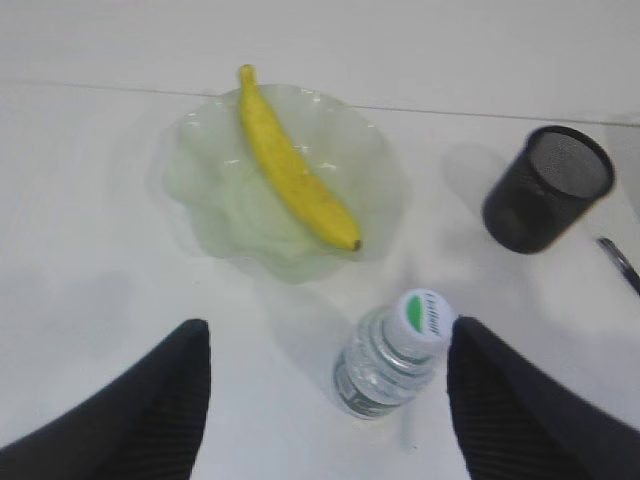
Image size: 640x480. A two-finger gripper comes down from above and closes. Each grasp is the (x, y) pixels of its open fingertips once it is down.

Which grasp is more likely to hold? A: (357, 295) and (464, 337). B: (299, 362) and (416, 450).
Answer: A

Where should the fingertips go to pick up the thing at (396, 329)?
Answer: [[346, 309], [460, 381]]

